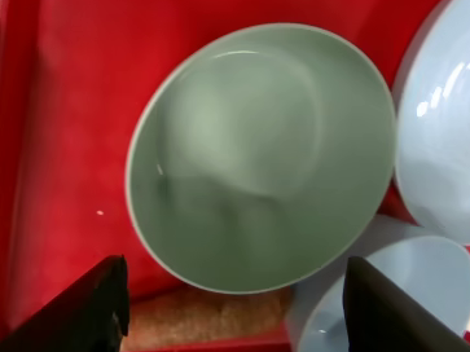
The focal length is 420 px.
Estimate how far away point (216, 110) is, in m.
0.205
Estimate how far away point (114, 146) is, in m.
0.196
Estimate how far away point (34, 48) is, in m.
0.171
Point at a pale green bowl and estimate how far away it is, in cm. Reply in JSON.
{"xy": [259, 166], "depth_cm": 22.2}
